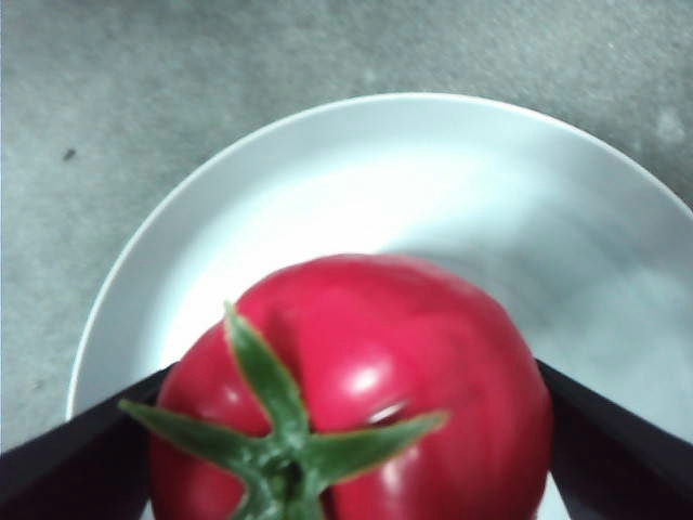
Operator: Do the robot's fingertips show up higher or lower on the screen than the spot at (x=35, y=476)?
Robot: higher
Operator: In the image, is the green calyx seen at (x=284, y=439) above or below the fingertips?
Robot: below
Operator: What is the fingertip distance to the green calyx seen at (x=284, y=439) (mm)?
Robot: 53
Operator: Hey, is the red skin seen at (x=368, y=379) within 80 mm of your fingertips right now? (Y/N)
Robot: Y
